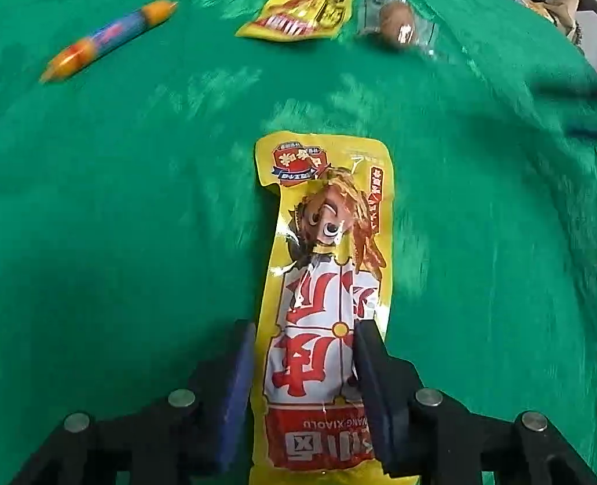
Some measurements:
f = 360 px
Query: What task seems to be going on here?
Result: A gripper seems to be picking up a long yellow packet from a green surface.
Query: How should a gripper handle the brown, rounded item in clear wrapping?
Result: Gently, without squeezing hard
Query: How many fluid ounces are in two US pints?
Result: 32 fluid ounces
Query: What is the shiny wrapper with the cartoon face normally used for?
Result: Packaging and protecting its contents
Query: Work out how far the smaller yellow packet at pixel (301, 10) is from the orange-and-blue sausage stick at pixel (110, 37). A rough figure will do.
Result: 13 cm
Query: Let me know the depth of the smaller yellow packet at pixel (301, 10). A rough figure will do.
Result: 21 cm
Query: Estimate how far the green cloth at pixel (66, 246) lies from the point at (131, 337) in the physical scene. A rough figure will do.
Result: 5 cm
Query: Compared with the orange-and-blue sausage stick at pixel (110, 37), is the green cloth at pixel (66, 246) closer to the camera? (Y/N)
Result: Y
